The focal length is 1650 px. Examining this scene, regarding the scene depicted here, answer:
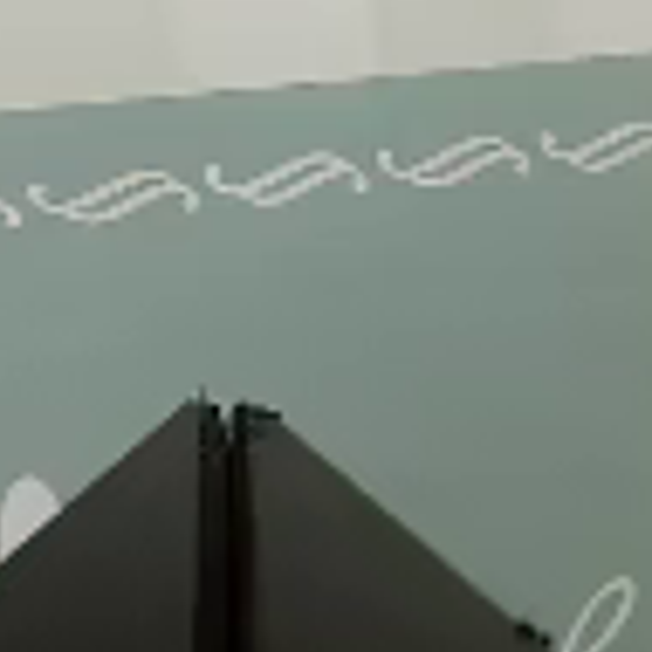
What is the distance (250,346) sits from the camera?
33.1 centimetres

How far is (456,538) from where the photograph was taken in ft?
1.136

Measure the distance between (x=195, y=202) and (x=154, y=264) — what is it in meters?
0.015

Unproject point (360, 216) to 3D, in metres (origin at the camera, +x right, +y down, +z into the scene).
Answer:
(0.007, -0.022, 0.332)

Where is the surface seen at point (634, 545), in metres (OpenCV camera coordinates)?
(0.065, 0.046, 0.356)

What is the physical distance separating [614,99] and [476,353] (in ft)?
0.196

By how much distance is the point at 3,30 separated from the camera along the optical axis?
31.0 cm

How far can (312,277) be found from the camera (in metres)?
0.332

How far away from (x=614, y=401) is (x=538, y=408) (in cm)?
1.7

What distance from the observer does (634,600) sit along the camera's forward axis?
1.172ft

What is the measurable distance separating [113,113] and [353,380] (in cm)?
7.3

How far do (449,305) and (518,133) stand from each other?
0.038 m

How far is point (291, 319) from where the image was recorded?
0.332 meters

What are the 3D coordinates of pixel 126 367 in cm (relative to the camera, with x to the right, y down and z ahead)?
(-3.9, 0.8, 32.5)

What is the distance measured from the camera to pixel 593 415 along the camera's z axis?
0.350m

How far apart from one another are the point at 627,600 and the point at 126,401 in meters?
0.116

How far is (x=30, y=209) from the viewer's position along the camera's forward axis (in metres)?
0.317

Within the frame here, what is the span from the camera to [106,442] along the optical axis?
1.070 feet
